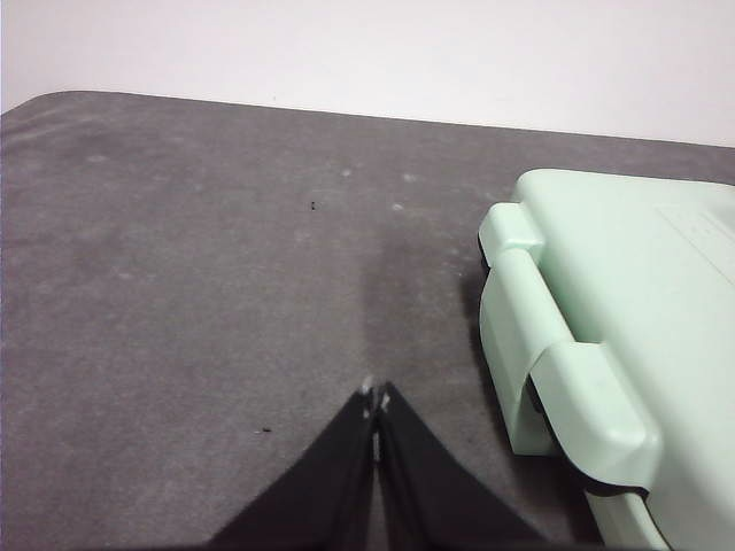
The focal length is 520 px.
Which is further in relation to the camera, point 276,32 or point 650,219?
point 276,32

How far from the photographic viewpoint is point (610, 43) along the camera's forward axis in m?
0.654

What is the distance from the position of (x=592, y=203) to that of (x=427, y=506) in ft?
0.872

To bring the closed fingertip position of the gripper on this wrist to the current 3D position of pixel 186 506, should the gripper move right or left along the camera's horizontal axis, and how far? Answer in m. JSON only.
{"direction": "left", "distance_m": 0.079}

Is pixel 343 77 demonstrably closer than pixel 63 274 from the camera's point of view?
No

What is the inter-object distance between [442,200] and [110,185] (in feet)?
0.963

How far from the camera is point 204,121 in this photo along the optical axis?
2.015ft

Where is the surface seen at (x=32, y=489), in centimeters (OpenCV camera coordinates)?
(-14.2, 8.9, 21.6)

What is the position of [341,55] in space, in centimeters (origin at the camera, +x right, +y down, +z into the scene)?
(-4.3, -27.4, 65.0)

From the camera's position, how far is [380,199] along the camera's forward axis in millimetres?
481

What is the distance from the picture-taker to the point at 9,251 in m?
0.354

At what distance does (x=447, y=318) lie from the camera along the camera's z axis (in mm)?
341

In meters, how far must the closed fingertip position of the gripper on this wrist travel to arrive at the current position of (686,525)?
0.111

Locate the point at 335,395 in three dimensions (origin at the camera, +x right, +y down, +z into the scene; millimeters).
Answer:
(-21, 63, 276)

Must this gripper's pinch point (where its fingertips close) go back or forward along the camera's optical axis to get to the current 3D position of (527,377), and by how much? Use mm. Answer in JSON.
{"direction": "forward", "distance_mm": 101}

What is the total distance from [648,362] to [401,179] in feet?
1.196

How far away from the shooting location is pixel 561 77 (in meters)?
0.676

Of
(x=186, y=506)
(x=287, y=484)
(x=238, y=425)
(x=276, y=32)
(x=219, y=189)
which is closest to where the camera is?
(x=287, y=484)

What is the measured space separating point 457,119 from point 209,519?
604 millimetres

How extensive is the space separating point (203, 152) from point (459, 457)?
0.415m

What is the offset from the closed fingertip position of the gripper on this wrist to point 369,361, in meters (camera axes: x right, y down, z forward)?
(-0.005, 0.020, 0.177)

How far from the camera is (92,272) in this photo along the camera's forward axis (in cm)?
34.4

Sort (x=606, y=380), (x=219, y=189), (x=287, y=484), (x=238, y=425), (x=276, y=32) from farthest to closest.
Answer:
(x=276, y=32)
(x=219, y=189)
(x=238, y=425)
(x=606, y=380)
(x=287, y=484)

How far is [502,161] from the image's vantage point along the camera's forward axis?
1.944ft

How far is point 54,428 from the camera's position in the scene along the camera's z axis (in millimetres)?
243

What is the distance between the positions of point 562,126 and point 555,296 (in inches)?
20.91
